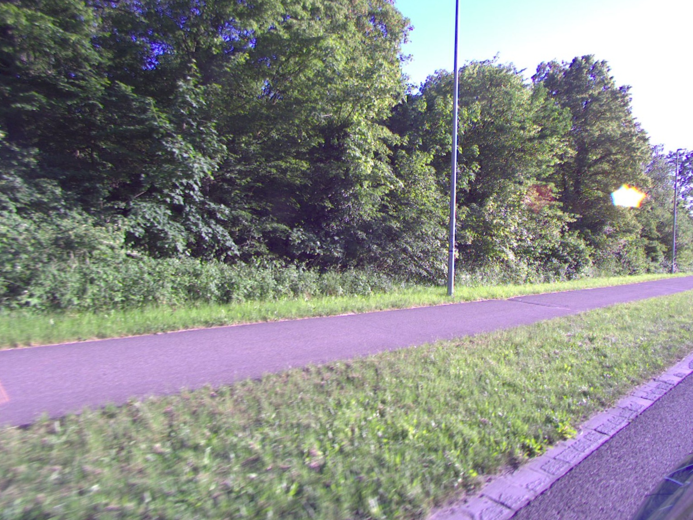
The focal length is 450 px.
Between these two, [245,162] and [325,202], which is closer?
[325,202]

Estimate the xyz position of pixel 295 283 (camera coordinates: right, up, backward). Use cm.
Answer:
(-127, -56, -1102)

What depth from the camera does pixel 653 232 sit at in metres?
37.9

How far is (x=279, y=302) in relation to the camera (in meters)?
9.87

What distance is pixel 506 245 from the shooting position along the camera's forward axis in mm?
17920

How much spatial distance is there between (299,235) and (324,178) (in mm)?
1815

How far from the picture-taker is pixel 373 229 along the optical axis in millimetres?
13889

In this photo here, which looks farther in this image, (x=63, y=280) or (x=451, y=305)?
(x=451, y=305)

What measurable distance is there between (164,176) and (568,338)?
29.1 ft

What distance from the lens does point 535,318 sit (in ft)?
35.7

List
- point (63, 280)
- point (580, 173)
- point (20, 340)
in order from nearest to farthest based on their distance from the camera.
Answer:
point (20, 340)
point (63, 280)
point (580, 173)

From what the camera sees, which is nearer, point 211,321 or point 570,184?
point 211,321

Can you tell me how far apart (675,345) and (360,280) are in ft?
23.0

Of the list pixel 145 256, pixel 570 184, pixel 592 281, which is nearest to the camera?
pixel 145 256

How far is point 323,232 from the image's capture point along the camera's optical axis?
43.5 ft

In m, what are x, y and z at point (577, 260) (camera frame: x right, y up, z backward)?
(11.51, -0.01, -23.09)

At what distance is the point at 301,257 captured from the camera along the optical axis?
13599 millimetres

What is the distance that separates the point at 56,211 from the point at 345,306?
6637 mm

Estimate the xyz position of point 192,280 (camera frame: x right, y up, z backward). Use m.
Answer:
(-3.25, -0.42, -9.22)

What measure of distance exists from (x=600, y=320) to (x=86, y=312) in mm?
10868

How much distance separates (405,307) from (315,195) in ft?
12.9

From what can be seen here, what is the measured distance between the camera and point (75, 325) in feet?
21.5

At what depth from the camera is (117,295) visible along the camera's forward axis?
25.6 ft
